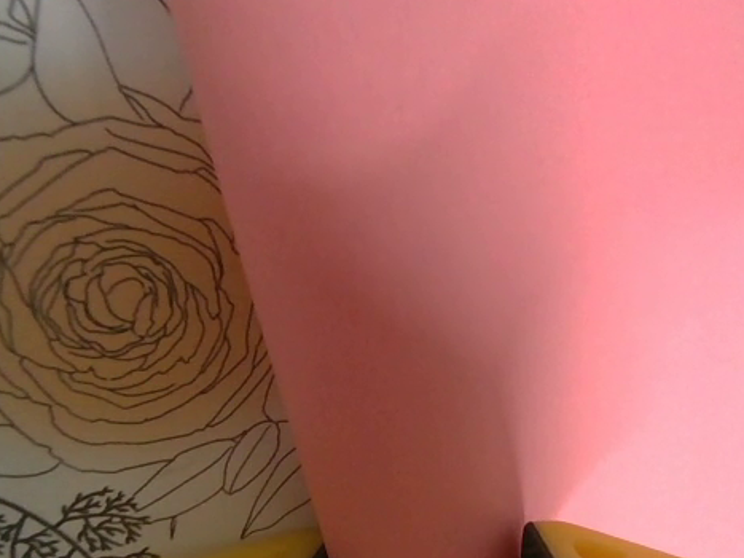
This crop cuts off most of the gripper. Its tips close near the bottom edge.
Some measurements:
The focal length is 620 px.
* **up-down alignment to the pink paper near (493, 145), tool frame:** 57 mm up
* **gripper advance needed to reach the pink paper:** 13 mm
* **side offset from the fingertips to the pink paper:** 8 mm right
